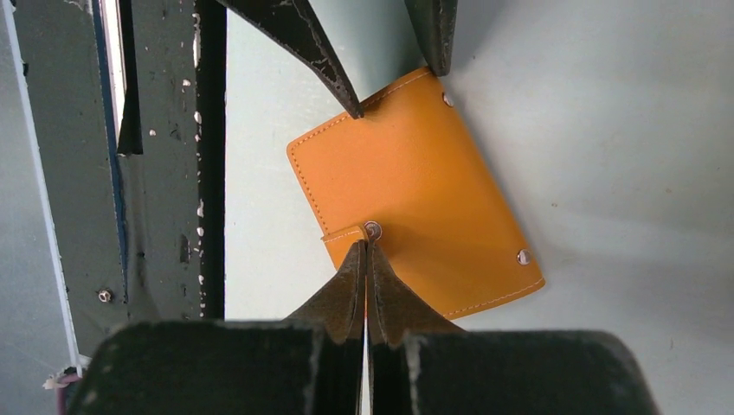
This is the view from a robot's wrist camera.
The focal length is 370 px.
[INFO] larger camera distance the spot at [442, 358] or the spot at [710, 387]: the spot at [710, 387]
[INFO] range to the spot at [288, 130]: 184 mm
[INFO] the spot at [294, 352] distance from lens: 32 mm
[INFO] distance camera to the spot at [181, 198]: 215 mm
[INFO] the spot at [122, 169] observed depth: 221 mm
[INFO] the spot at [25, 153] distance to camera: 238 mm
